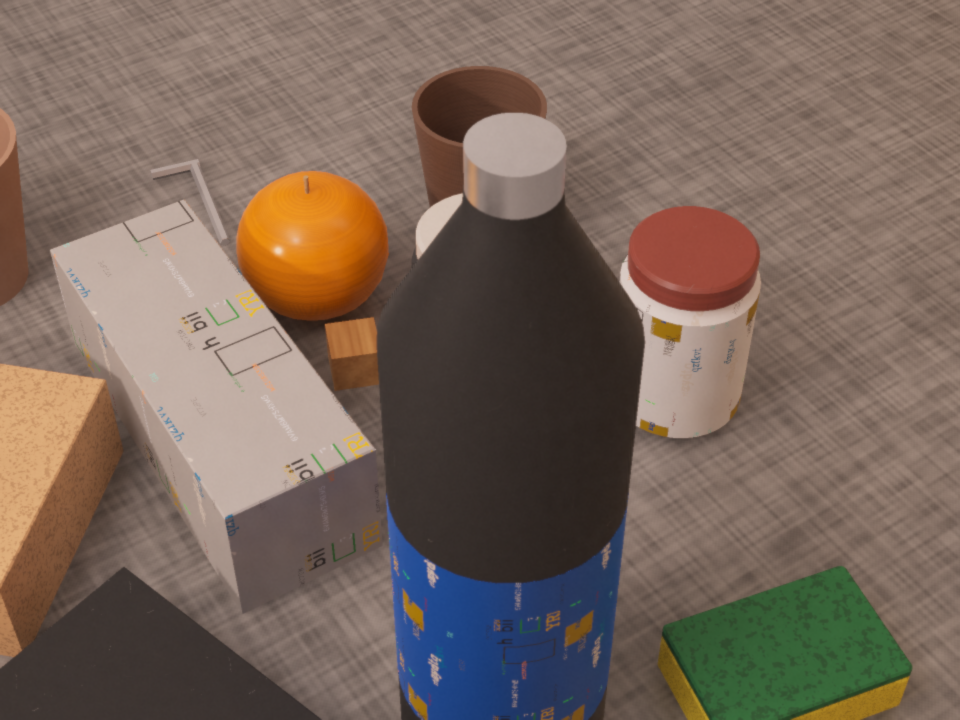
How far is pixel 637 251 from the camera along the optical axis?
728mm

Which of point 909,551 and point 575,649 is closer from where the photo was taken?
point 575,649

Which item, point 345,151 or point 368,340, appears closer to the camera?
point 368,340

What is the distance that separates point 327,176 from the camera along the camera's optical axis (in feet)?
2.688

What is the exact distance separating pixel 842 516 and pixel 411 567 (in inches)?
11.01

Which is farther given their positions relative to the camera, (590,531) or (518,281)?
(590,531)

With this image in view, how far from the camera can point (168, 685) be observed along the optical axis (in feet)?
2.123

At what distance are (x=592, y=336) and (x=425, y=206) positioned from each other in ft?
1.455

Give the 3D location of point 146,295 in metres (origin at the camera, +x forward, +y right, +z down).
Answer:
(0.756, -0.162, -0.031)

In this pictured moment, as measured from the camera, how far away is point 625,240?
89.1cm

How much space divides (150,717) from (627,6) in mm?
615

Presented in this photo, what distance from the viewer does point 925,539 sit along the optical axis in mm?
743

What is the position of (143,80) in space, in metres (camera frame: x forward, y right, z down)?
(0.996, -0.215, -0.179)

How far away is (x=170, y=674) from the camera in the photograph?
65.1 cm

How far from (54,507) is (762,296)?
394mm

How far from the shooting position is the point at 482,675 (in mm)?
579

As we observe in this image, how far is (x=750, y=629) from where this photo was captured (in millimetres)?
672
